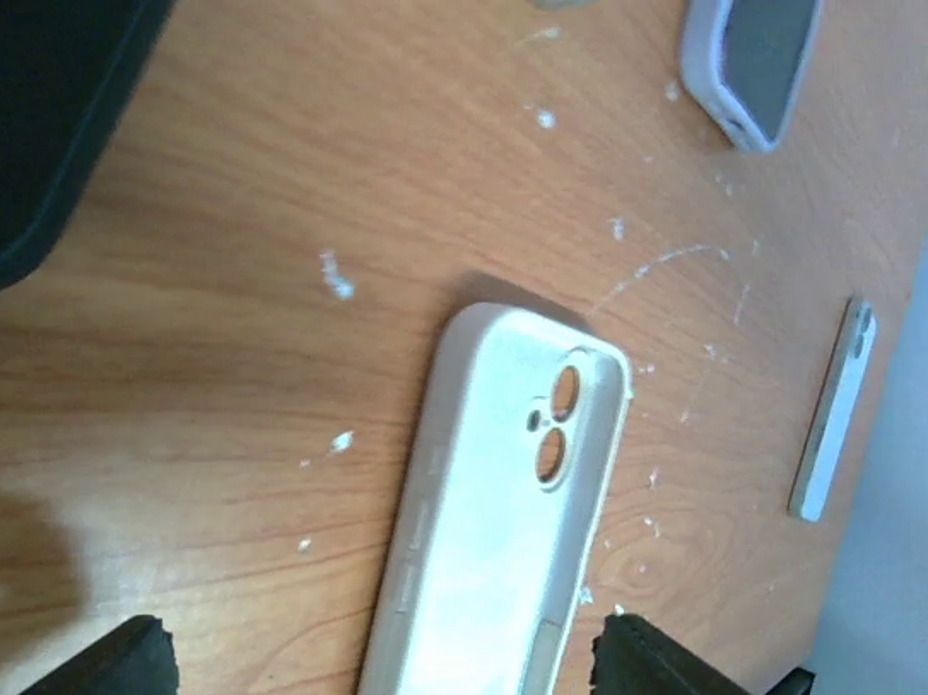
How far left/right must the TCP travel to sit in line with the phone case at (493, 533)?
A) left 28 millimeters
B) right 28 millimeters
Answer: B
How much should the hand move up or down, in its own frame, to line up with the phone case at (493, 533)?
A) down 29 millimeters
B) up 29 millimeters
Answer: A
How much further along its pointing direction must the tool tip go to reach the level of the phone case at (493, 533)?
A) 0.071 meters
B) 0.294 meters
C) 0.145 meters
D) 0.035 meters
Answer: A
